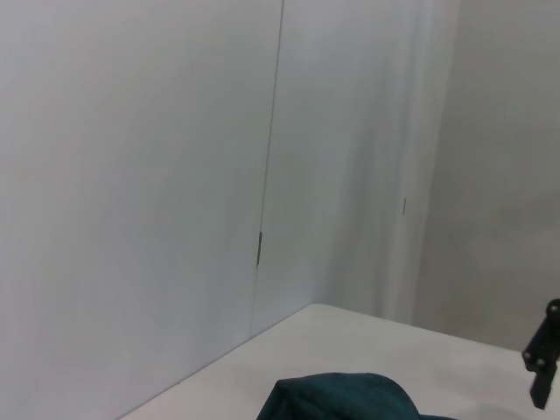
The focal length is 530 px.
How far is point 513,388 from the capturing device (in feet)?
2.21

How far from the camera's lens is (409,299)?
64.69 inches

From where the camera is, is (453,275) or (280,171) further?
(453,275)

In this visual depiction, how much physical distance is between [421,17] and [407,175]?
36.7 centimetres

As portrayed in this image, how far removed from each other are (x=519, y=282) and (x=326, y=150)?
105.2 centimetres

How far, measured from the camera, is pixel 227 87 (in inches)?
21.55

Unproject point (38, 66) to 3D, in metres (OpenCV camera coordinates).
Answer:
(-0.153, -0.095, 0.349)

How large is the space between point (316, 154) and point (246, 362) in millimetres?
320

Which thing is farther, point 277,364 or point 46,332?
point 277,364

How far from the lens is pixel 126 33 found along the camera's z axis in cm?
41.2

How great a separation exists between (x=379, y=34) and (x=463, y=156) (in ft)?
2.62

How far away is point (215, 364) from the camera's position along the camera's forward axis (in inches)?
24.15

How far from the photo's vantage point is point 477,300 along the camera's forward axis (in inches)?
64.93

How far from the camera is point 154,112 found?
17.90 inches

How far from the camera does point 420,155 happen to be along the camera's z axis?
1435 millimetres

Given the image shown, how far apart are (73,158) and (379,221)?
0.87 m

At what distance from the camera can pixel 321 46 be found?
2.419ft

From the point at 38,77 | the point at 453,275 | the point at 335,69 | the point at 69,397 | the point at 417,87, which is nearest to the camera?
the point at 38,77

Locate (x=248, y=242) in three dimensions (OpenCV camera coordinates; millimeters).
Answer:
(-32, 37, 643)

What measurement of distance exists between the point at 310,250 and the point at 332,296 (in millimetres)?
179

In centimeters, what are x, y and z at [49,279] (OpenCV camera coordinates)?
(-16.0, 4.8, 38.3)

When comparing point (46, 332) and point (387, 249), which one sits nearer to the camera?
point (46, 332)

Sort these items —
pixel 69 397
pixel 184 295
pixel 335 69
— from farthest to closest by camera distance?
pixel 335 69
pixel 184 295
pixel 69 397
